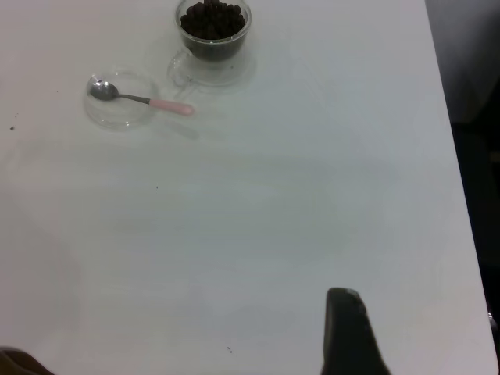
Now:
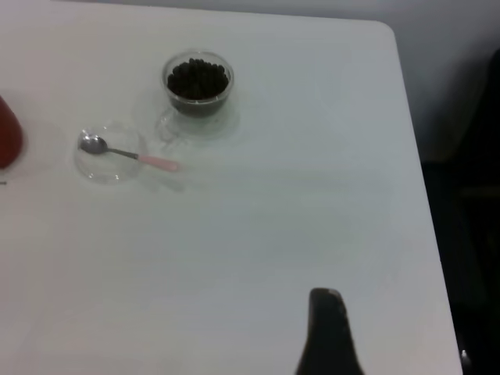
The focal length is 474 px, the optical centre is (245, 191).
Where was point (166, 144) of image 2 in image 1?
[179, 91]
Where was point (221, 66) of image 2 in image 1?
[237, 6]
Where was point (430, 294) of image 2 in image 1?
[456, 246]
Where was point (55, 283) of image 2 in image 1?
[66, 229]
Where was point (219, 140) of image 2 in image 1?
[234, 87]
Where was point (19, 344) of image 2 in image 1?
[29, 289]
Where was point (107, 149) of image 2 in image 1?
[118, 95]
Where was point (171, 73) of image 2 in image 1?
[185, 13]
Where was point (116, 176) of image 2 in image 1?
[127, 123]
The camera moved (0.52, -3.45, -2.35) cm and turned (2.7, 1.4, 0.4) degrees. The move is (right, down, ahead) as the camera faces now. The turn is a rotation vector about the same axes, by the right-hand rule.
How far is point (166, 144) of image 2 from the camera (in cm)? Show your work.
In image 1: (179, 91)
Lens distortion: small
Corrected for the turn = (179, 91) rotated by (-2.7, -1.4, -0.4) degrees = (167, 114)
Shift in y = 114 - 144 = -30 px
Pixels from centre = 114 - 191 = -77 px
Depth = (focal length * move down - pixels from centre * move ahead) / shift = (474 * (-3.45) - (-77) * (-2.35)) / (-30) = (-1635.3 - 180.95) / (-30) = -1816.25 / (-30) = 60.5 cm
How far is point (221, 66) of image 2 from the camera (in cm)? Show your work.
In image 1: (237, 6)
Lens distortion: small
Corrected for the turn = (237, 6) rotated by (-2.7, -1.4, -0.4) degrees = (224, 31)
Shift in y = 31 - 66 = -35 px
Pixels from centre = 31 - 191 = -160 px
Depth = (focal length * move down - pixels from centre * move ahead) / shift = (474 * (-3.45) - (-160) * (-2.35)) / (-35) = (-1635.3 - 376) / (-35) = -2011.3 / (-35) = 57.5 cm
